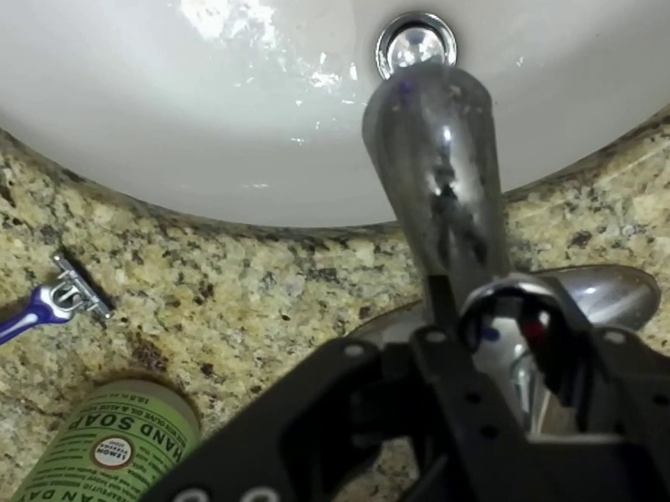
For my depth test, please say which of point [64, 113] and point [580, 369] is the farther object.
[A] point [580, 369]
[B] point [64, 113]
B
Point [491, 410] and point [529, 100]: which of them is farther from the lens?
[A] point [491, 410]
[B] point [529, 100]
B
Give the depth of point [537, 52] relative to the camera.
[A] 14.7 centimetres
[B] 21.7 centimetres
[C] 9.9 centimetres
[D] 32.0 centimetres
B
What's the depth to point [658, 158]?
[A] 22.2 centimetres
[B] 14.0 centimetres
[C] 5.6 centimetres
[D] 8.8 centimetres
A
Checking: how far is point [645, 138] from my camera right now?
[A] 46.9 centimetres
[B] 22.1 centimetres
B
Length of the straight line joining point [537, 52] and point [64, 113]?
[A] 53.3 centimetres
[B] 33.0 centimetres
[C] 20.4 centimetres
[D] 12.6 centimetres
C
